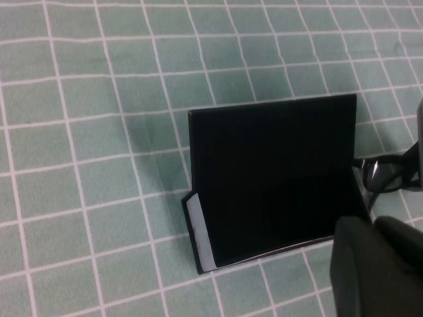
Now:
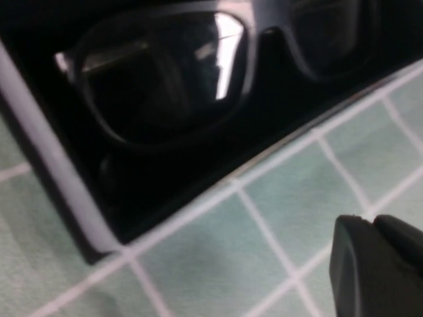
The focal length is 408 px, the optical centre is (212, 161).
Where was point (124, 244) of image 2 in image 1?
[215, 268]
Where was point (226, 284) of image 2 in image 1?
[245, 299]
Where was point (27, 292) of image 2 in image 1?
[179, 276]
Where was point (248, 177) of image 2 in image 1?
[265, 260]
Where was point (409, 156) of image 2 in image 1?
hidden
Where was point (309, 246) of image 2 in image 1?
[283, 297]
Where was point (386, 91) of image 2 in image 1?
hidden
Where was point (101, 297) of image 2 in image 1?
[200, 286]
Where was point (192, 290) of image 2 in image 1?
[231, 296]
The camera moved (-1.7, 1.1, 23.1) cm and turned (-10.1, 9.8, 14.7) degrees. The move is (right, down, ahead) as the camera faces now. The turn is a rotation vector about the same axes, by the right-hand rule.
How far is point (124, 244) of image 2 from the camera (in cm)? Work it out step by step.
Same point in image 1: (215, 268)
Lens distortion: small
Without the rotation = (215, 268) rotated by (10.1, -9.8, -14.7) degrees = (164, 200)
Disparity in y = 200 - 244 = -44 px
Pixels from centre = 200 - 161 = 39 px
Depth = (focal length × move down - pixels from centre × move ahead) / disparity = (408 × 1.1 - 39 × 23.1) / (-44) = (448.8 - 900.9) / (-44) = -452.1 / (-44) = 10.3 cm
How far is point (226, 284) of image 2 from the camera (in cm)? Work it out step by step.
Same point in image 1: (245, 299)
Lens distortion: small
Without the rotation = (245, 299) rotated by (10.1, -9.8, -14.7) degrees = (199, 219)
Disparity in y = 219 - 284 = -65 px
Pixels from centre = 219 - 161 = 58 px
Depth = (focal length × move down - pixels from centre × move ahead) / disparity = (408 × 1.1 - 58 × 23.1) / (-65) = (448.8 - 1339.8) / (-65) = -891 / (-65) = 13.7 cm
